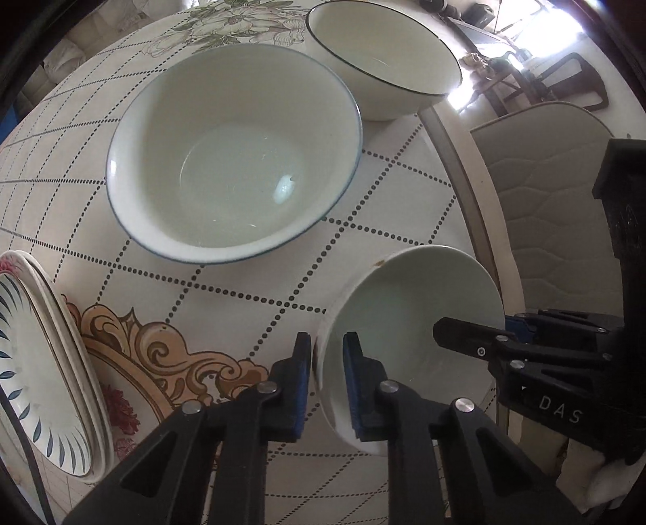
what depth is the small plain white bowl seen at (407, 323) at
Roughly is fine. Answer: Approximately 153 millimetres.
Relative to the camera, is the dotted-grid tablecloth seen at (383, 194) nearer than the point at (466, 103)? True or false? Answer: True.
Q: distance between the small plain white bowl seen at (407, 323) and the point at (425, 338)? Roughly is fine. Answer: Approximately 18 millimetres.
Let me check the distance from the point at (193, 208) to the dotted-grid tablecloth seen at (383, 194). Roughly is fine. Answer: Approximately 126 millimetres.
Identify whichever of the point at (489, 300) and the point at (376, 389) lies farther from the camera. Answer: The point at (489, 300).
the depth at the point at (383, 301)? Roughly is fine. Answer: Approximately 147 millimetres.
What's the straight distance from the point at (281, 401) over to the point at (489, 300)? Roughly is fine. Answer: Approximately 124 millimetres.
